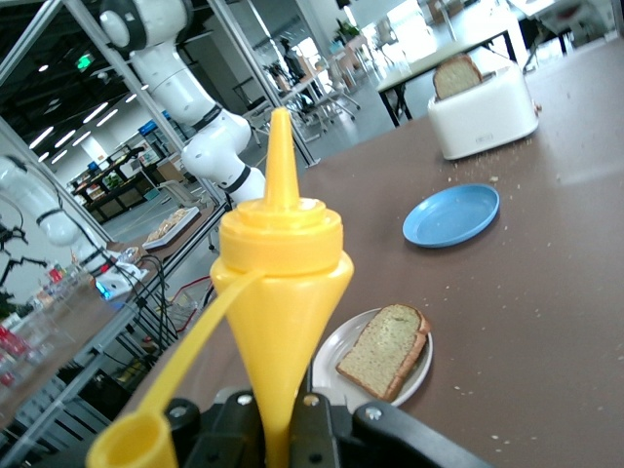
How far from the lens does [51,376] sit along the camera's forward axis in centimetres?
129.2

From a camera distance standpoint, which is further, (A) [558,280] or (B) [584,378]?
(A) [558,280]

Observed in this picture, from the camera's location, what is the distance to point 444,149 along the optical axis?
98.8 centimetres

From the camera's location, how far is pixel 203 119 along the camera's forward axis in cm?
97.6

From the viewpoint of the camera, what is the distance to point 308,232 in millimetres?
108

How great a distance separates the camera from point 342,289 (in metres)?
0.118

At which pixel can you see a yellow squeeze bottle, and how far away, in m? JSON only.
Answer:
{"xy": [282, 282], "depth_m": 0.106}

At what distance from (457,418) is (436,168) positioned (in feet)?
2.366

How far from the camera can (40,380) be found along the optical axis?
50.99 inches

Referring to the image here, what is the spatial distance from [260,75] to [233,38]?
170mm

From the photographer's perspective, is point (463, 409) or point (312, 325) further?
point (463, 409)

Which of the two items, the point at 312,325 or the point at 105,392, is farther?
the point at 105,392

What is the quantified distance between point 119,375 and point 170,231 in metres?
0.716

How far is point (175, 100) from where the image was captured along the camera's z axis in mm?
922

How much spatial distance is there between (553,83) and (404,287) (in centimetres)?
84.5

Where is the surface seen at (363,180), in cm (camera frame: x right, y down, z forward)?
(15.8, -17.9, 123.3)

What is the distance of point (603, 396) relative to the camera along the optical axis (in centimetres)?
38.9

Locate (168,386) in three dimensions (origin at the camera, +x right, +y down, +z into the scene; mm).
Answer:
(-33, 34, 84)
